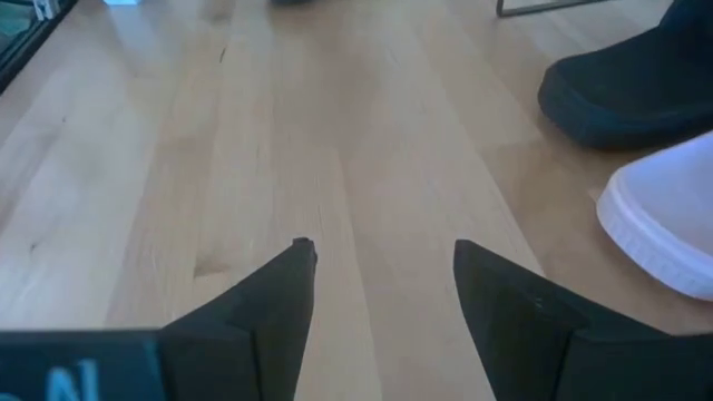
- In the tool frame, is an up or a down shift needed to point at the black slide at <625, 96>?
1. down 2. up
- 2. up
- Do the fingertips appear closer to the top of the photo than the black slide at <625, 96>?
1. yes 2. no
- 2. no
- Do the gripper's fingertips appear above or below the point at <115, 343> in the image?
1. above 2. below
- 1. above
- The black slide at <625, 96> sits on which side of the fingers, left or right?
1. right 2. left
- 1. right
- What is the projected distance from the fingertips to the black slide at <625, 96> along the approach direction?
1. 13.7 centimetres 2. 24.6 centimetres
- 1. 13.7 centimetres
